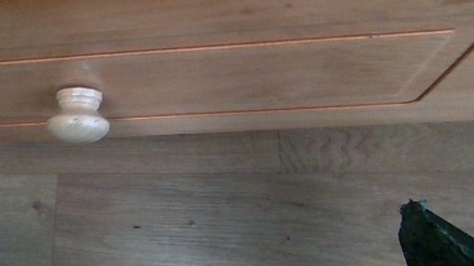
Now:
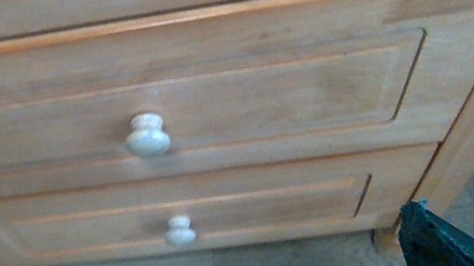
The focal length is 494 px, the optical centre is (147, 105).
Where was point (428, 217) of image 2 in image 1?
on the gripper
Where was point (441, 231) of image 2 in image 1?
on the gripper
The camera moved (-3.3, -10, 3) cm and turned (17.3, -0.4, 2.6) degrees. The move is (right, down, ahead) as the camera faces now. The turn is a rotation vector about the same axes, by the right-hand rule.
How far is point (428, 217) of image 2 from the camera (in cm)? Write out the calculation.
Match in image 1: it moves with the camera, so can't triangulate
Estimated depth ~ 9.2 cm
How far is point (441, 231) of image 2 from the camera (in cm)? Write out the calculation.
Match in image 1: it moves with the camera, so can't triangulate
Estimated depth ~ 8.7 cm
